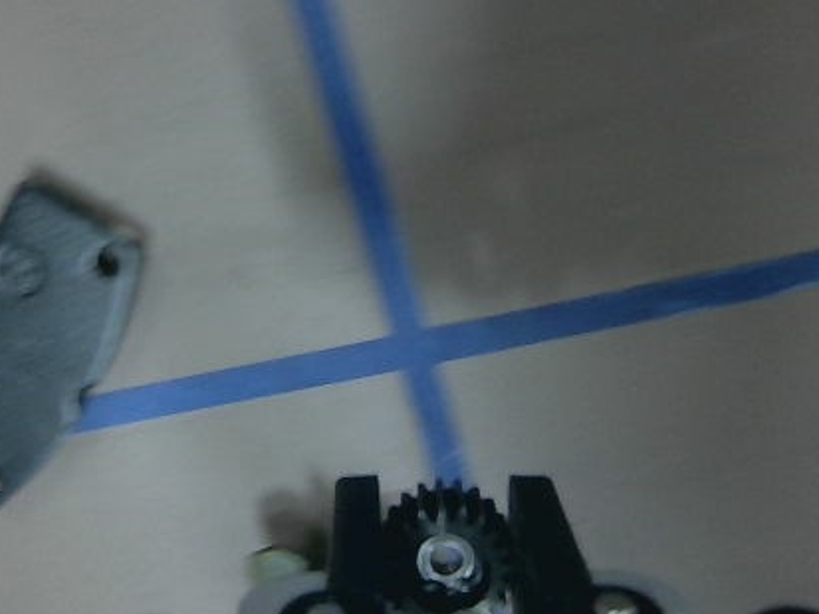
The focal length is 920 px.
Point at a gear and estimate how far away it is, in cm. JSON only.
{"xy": [449, 541], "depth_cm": 14.2}
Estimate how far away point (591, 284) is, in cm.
23.6
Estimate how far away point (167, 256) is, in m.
0.24
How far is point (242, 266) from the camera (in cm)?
23.9
